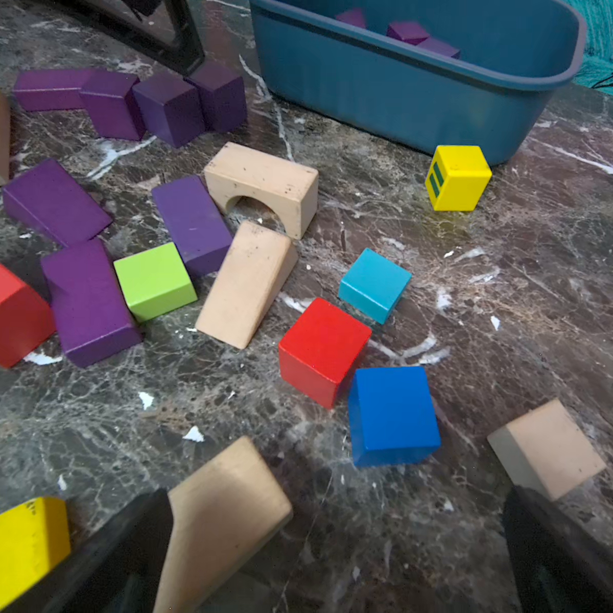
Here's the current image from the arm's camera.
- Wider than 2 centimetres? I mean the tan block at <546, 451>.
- yes
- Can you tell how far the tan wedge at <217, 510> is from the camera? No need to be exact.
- 11 centimetres
